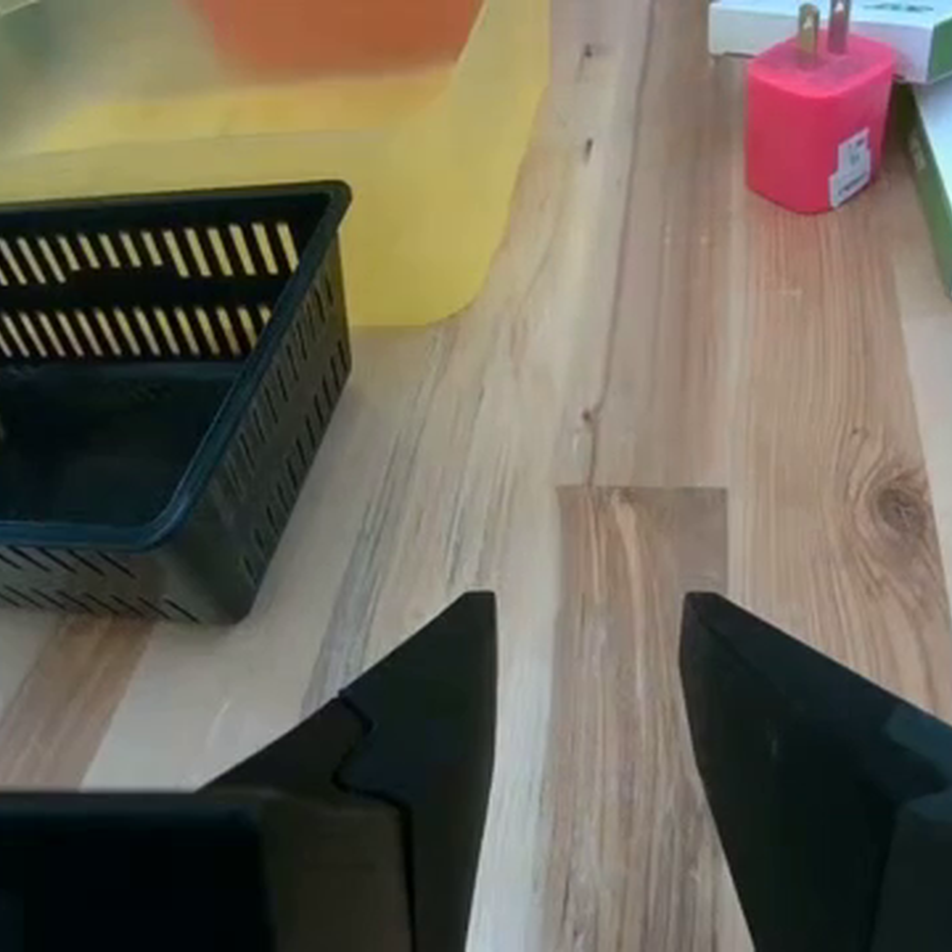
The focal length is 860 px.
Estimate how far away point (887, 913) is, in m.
0.06
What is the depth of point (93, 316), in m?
0.25
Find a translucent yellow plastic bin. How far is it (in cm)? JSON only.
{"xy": [67, 96], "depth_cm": 39.6}
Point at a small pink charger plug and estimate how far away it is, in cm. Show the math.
Pixel: (818, 80)
Endpoints: (747, 107), (887, 107)
Size in the image = 887 - 747 = 140 px
Physical size ~ 4.0 cm
Depth = focal length * physical size / size in the image = 860 * 4.0 / 140 = 24.6 cm
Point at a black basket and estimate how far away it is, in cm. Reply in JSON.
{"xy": [9, 424], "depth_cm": 25.7}
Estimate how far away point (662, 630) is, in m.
0.18
